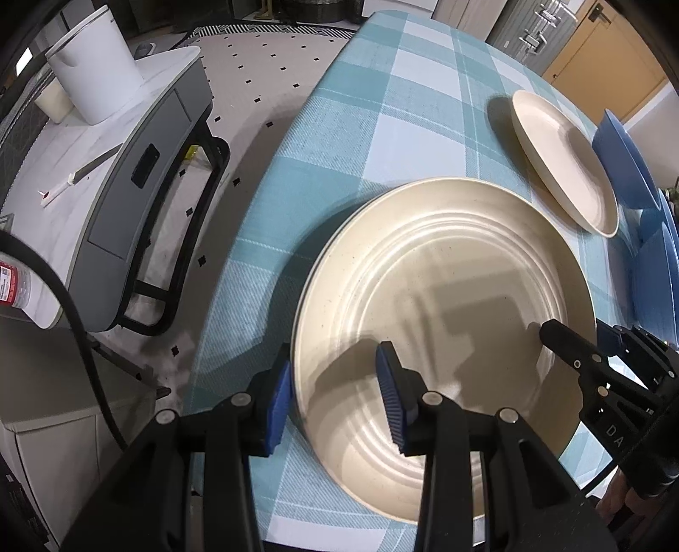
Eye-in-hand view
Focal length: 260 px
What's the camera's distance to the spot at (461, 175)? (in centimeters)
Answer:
Roughly 16.6 cm.
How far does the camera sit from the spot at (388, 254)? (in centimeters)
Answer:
13.3 cm or so.
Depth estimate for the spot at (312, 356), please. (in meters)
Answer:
It's 0.110 m away.
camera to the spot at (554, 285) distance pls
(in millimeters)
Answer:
The spot at (554, 285) sits about 134 mm away.
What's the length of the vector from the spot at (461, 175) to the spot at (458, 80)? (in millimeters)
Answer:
Best guess: 156 mm.
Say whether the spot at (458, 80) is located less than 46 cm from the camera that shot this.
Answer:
Yes
